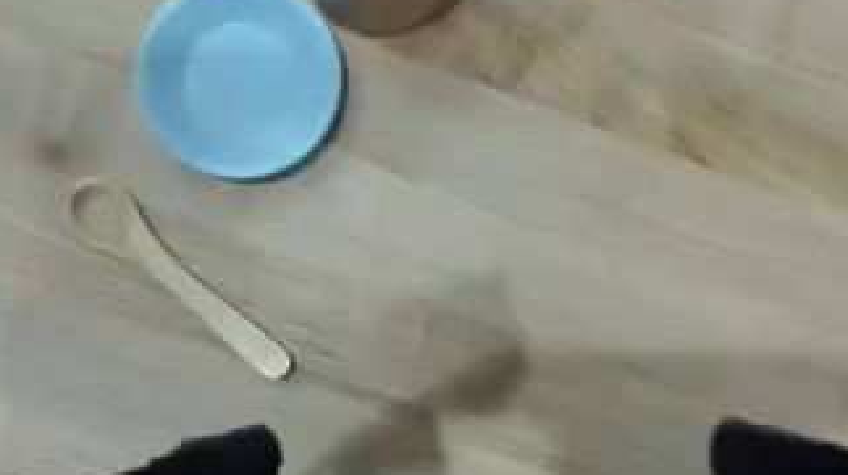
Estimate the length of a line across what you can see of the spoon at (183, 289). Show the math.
Actual size ~ 11.2 cm
Edges: (75, 181), (274, 380)
Size in pixels = sqrt((274 - 75)**2 + (380 - 181)**2) = 281 px
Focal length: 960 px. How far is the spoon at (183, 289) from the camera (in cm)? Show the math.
Distance from the camera = focal length * actual size / size in pixels = 960 * 11.2 / 281 = 38.3 cm
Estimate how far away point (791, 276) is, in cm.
39.2
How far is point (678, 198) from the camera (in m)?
0.391
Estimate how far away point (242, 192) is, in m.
0.384
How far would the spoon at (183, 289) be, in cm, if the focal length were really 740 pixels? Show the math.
Distance from the camera = focal length * actual size / size in pixels = 740 * 11.2 / 281 = 29.5 cm
